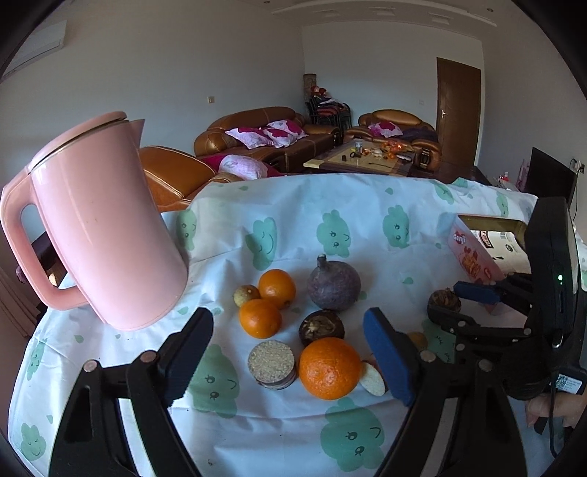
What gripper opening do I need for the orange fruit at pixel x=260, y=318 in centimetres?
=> approx. 3.7 centimeters
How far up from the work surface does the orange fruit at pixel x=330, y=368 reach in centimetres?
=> approx. 4.0 centimeters
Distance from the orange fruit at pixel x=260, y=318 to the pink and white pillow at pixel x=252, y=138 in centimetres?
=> approx. 230.7 centimeters
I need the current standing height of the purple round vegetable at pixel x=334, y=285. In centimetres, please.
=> approx. 4.5 centimeters
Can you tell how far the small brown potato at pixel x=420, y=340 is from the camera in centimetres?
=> approx. 15.1 centimeters
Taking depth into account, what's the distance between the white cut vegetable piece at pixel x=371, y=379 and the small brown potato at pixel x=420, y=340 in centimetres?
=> approx. 5.4 centimeters
